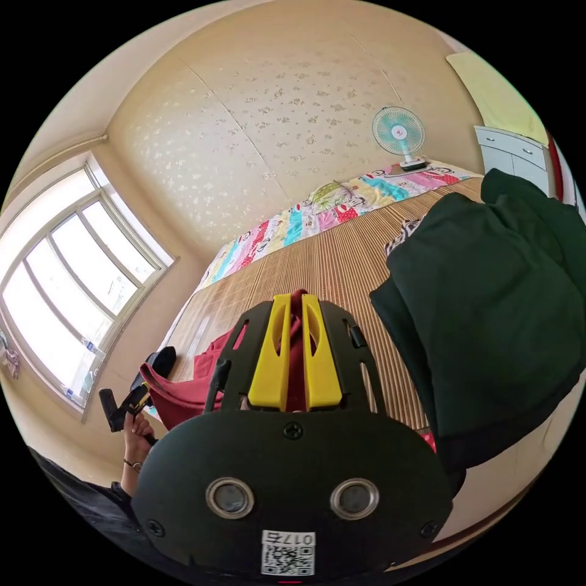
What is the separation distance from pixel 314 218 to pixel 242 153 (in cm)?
95.1

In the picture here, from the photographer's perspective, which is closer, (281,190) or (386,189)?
(386,189)

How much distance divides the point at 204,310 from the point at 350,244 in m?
0.877

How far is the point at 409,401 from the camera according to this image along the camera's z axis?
235mm

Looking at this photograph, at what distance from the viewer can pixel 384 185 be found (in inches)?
34.47

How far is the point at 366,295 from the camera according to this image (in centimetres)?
44.6

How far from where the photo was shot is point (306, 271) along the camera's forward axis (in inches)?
26.46

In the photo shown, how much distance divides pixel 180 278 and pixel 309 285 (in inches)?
66.81

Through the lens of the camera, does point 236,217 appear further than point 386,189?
Yes

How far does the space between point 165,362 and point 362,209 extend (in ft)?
4.259

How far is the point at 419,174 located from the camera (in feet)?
2.500

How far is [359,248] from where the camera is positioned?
0.599 metres

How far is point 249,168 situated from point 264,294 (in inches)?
50.69

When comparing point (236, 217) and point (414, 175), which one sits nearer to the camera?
point (414, 175)

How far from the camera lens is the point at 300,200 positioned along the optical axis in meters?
1.423

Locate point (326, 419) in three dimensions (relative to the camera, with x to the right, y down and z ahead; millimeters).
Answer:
(11, 39, 48)

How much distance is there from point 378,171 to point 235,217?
1.410m

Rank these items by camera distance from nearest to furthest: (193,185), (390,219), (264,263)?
1. (390,219)
2. (264,263)
3. (193,185)

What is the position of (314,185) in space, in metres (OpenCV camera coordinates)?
(0.197, -1.006, 1.315)

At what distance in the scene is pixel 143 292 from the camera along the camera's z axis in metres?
1.354

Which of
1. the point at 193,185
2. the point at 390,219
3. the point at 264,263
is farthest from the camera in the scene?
the point at 193,185

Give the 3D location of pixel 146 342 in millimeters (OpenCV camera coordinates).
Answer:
(-1320, 386, 1188)

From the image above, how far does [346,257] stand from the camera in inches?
23.87
